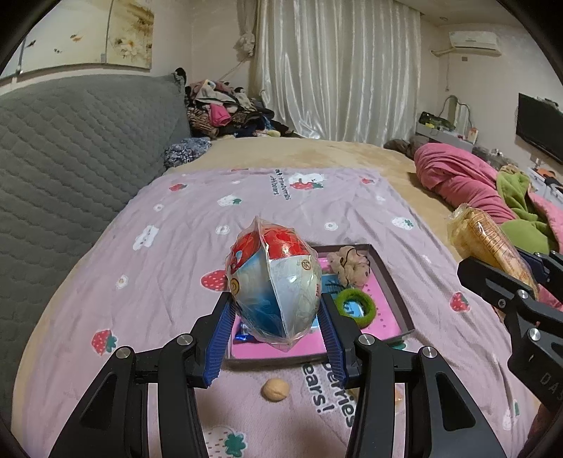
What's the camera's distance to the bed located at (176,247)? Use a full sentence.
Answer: Relative to the camera, the bed located at (176,247) sits at a depth of 47.5 cm.
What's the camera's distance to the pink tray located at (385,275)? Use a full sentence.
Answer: Relative to the camera, the pink tray located at (385,275) sits at a depth of 39.8 cm.
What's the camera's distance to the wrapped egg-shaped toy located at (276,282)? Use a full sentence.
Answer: Relative to the camera, the wrapped egg-shaped toy located at (276,282) sits at a depth of 9.7 cm.
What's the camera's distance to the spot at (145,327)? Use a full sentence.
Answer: Relative to the camera, the spot at (145,327) sits at a depth of 30.6 cm.
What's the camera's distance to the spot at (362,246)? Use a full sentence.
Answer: Relative to the camera, the spot at (362,246) sits at a depth of 46.0 cm.
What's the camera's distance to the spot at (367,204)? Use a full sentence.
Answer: Relative to the camera, the spot at (367,204) sits at a depth of 64.1 cm.
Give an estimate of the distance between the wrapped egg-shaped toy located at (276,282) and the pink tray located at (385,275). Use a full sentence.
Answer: The distance of the wrapped egg-shaped toy located at (276,282) from the pink tray located at (385,275) is about 37.5 cm.
